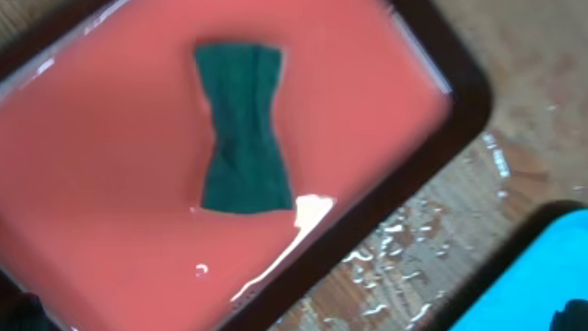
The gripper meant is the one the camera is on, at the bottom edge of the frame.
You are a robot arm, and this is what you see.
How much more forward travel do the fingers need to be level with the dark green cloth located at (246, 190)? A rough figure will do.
roughly 17 centimetres

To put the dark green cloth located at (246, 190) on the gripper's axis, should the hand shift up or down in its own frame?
down

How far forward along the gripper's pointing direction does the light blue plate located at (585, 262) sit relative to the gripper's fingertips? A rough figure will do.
roughly 21 centimetres

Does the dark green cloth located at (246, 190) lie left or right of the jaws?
left

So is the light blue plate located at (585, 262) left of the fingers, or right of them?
right

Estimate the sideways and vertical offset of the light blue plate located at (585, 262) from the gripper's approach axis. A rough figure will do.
20 centimetres to the right, 16 centimetres down

